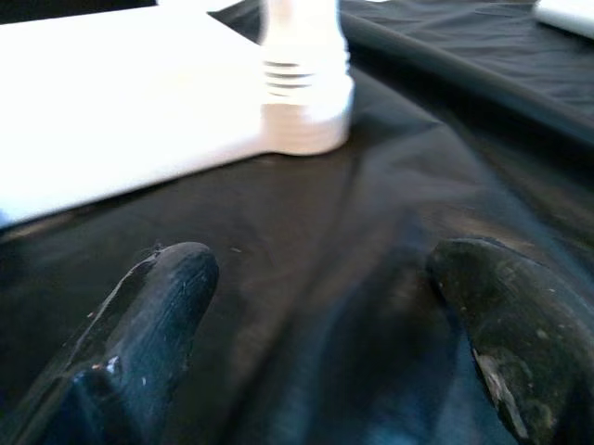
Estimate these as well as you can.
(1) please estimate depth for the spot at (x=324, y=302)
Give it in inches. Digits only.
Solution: 4.3
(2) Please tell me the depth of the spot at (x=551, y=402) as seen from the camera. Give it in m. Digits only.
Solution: 0.060
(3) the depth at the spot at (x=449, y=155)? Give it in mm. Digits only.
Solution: 171
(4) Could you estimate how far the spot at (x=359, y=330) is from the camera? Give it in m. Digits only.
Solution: 0.102
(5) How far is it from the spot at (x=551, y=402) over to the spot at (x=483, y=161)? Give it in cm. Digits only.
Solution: 12.9
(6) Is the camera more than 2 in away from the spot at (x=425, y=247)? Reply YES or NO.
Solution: YES
